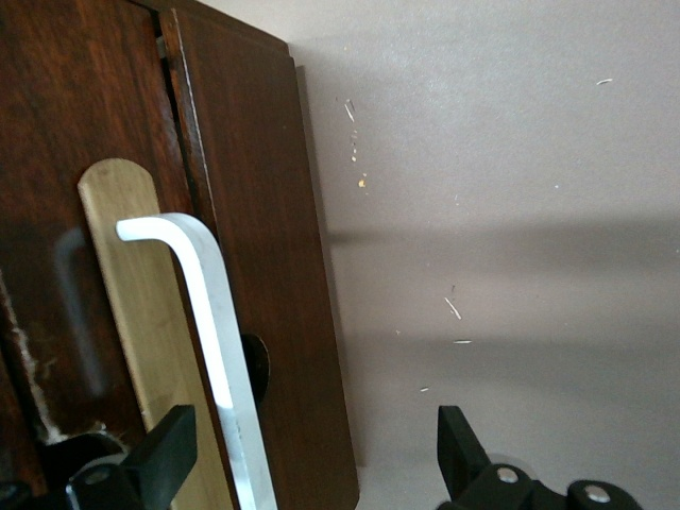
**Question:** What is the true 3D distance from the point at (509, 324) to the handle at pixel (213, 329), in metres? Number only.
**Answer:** 0.193

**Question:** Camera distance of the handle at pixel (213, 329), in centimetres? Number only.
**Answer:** 13.4

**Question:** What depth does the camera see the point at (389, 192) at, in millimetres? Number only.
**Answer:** 264

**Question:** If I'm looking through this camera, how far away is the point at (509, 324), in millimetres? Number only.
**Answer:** 257

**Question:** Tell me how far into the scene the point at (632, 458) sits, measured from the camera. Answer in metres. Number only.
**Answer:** 0.251

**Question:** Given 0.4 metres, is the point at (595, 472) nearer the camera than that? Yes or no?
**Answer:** yes

